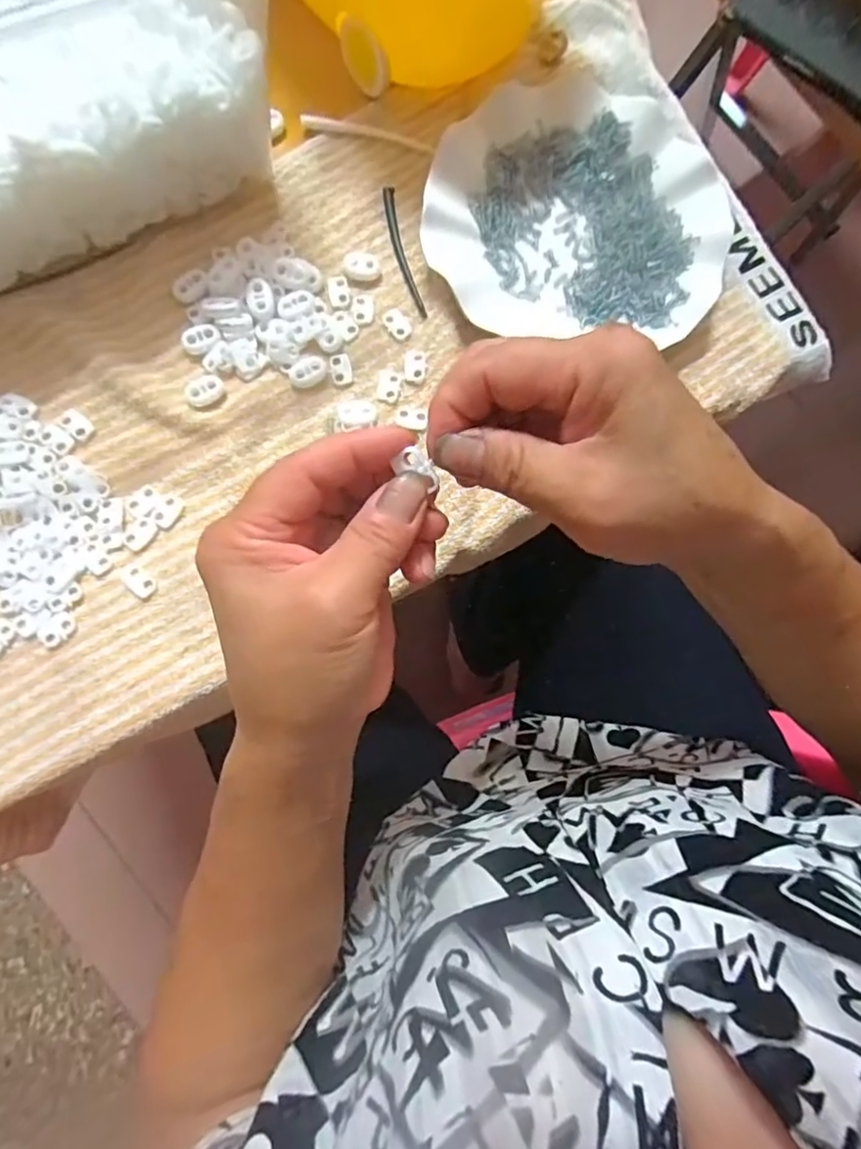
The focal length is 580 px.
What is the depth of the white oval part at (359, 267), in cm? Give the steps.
Edges: (342, 267), (380, 267)
Physical size ≈ 2.3 cm
Size in the image = 380 - 342 = 38 px
Distance from the camera = focal length × physical size / size in the image = 580 × 2.3 / 38 = 35.1 cm
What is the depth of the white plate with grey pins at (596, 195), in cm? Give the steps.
Edges: (421, 211), (732, 211)
Physical size ≈ 19.2 cm
Size in the image = 732 - 421 = 311 px
Distance from the camera = focal length × physical size / size in the image = 580 × 19.2 / 311 = 35.8 cm
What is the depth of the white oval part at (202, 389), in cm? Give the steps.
Edges: (184, 392), (226, 392)
Physical size ≈ 2.4 cm
Size in the image = 226 - 184 = 42 px
Distance from the camera = focal length × physical size / size in the image = 580 × 2.4 / 42 = 33.1 cm
